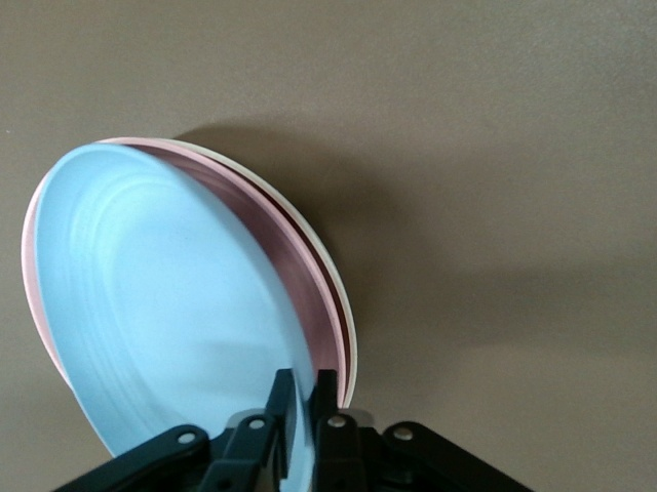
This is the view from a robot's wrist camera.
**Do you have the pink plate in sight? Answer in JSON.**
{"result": true}

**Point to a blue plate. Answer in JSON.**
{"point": [155, 308]}

